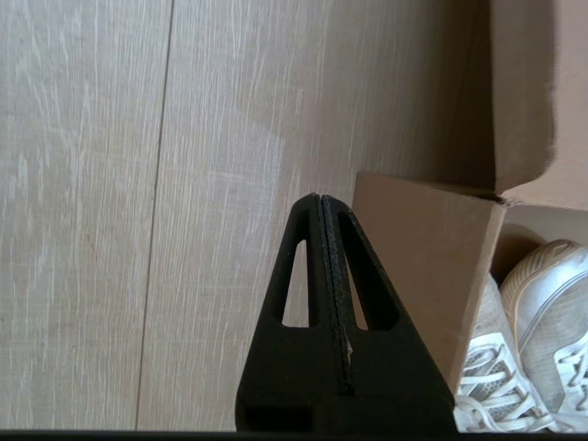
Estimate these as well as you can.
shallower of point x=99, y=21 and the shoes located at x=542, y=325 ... point x=99, y=21
